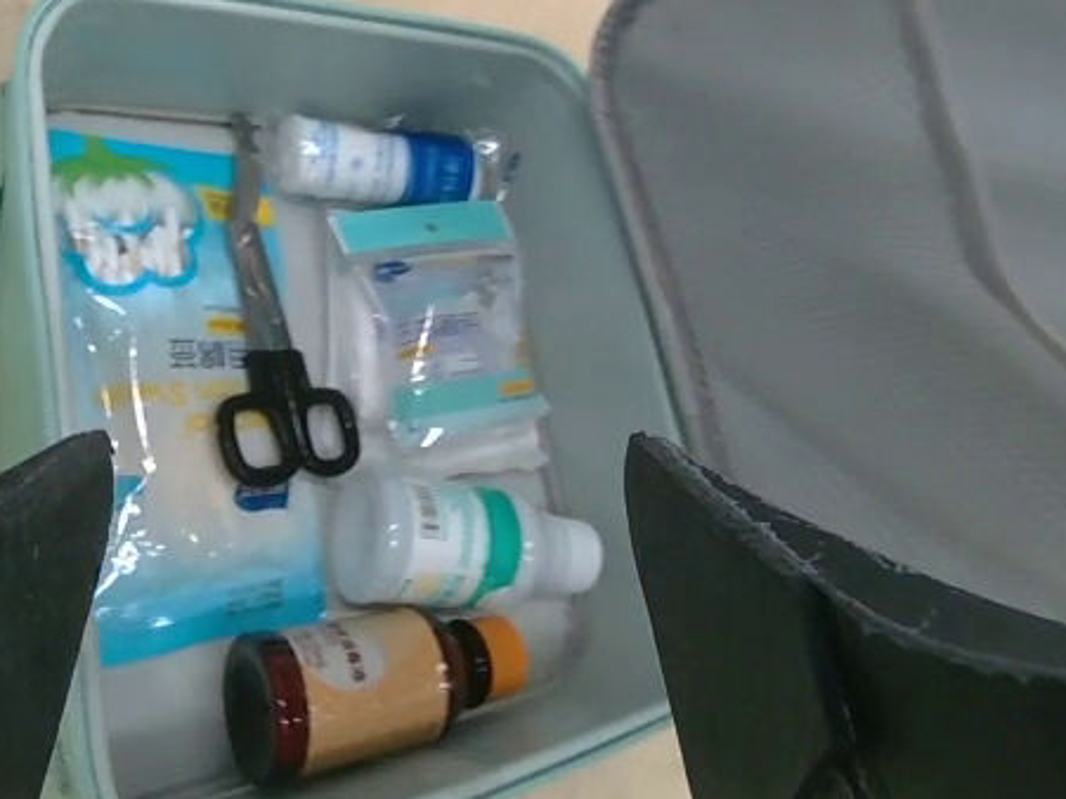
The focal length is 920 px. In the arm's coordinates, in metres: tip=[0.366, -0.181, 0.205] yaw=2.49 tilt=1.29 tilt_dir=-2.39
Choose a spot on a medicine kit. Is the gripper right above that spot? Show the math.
Medicine kit: at (762, 230)
Spot straight below the gripper: (93, 577)
Gap right in the picture ≈ 0.161 m
Gap up in the picture ≈ 0.102 m
Picture right, in the arm's axes = (cos(yaw), sin(yaw)) = (cos(2.49), sin(2.49)) = (-0.795, 0.606)
Picture up, in the arm's axes = (-sin(yaw), cos(yaw)) = (-0.606, -0.795)
Move = gap right × picture right + gap up × picture up = 0.161 × (-0.795, 0.606) + 0.102 × (-0.606, -0.795) = (-0.190, 0.016) m
New position = tip + move = (0.366, -0.181) + (-0.190, 0.016) = (0.176, -0.165) m
Length of the move = √((-0.190)² + 0.016²) = 0.191 m
Lined up (within 0.02 m)? 0.191 ≥ 0.02, so no
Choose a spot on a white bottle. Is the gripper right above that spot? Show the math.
White bottle: at (440, 542)
Spot straight below the gripper: (93, 577)
Gap right in the picture ≈ 0.100 m
Gap up in the picture ≈ 0.012 m
Picture right, in the arm's axes = (cos(yaw), sin(yaw)) = (cos(2.49), sin(2.49)) = (-0.795, 0.606)
Picture up, in the arm's axes = (-sin(yaw), cos(yaw)) = (-0.606, -0.795)
Move = gap right × picture right + gap up × picture up = 0.100 × (-0.795, 0.606) + 0.012 × (-0.606, -0.795) = (-0.087, 0.051) m
New position = tip + move = (0.366, -0.181) + (-0.087, 0.051) = (0.279, -0.130) m
Length of the move = √((-0.087)² + 0.051²) = 0.101 m
Lined up (within 0.02 m)? 0.101 ≥ 0.02, so no
